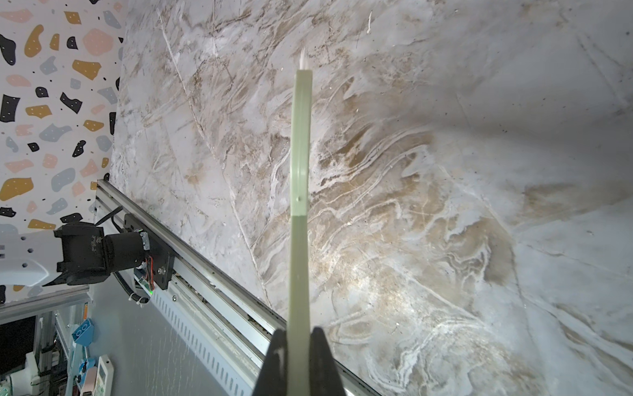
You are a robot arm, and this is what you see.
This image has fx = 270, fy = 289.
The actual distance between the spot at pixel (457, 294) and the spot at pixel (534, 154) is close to 11cm.
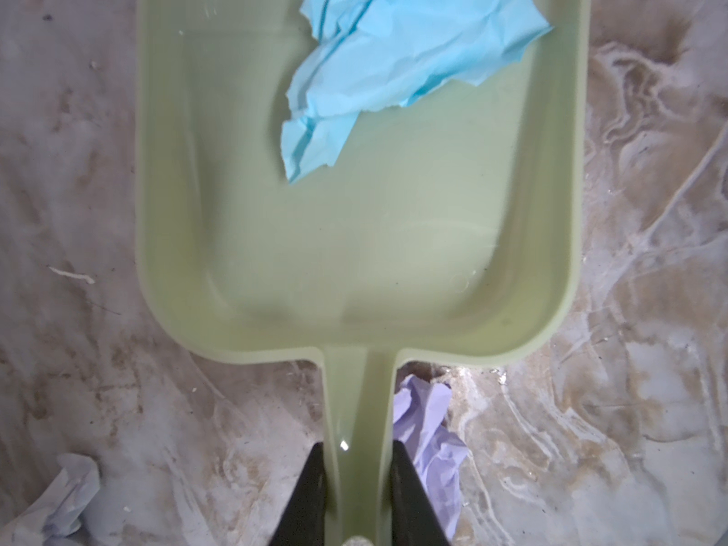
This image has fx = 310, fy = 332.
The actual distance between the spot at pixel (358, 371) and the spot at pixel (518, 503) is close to 12cm.
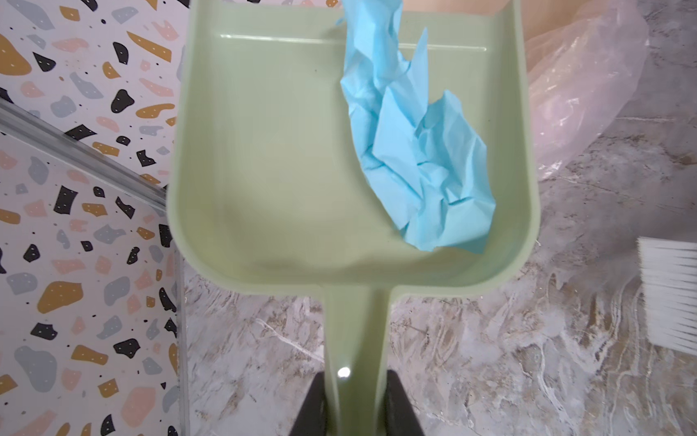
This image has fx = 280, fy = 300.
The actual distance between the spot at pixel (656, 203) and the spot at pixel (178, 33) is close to 73cm.
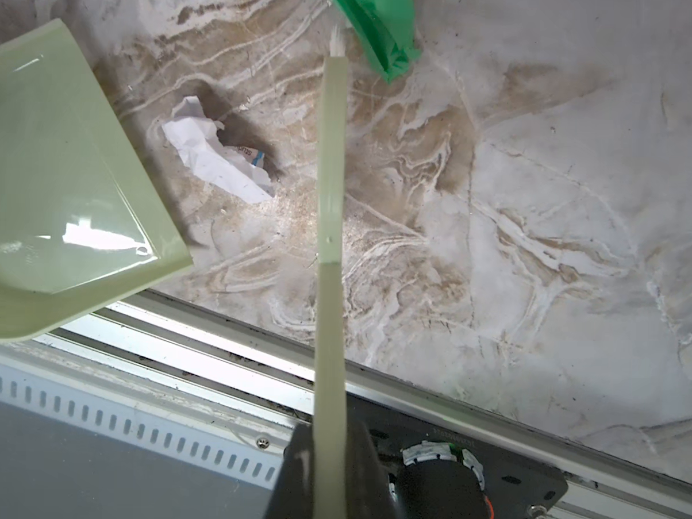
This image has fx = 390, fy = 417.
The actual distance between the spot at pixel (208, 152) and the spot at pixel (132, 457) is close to 26cm.
